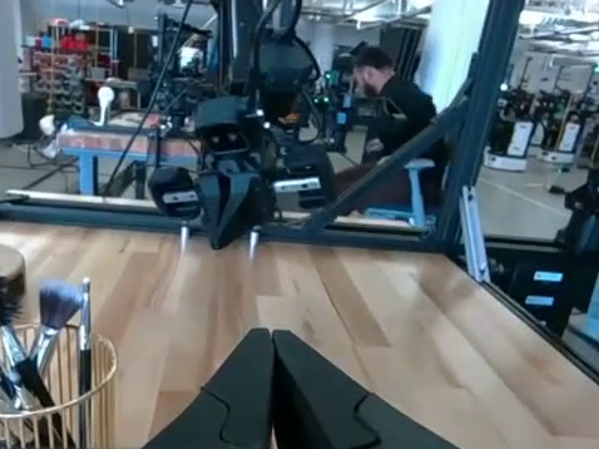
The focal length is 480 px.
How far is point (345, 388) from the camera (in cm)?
7.6
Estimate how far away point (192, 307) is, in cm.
52.1
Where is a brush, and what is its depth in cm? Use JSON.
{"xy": [60, 296], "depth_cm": 25.0}
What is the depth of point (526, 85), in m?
3.263
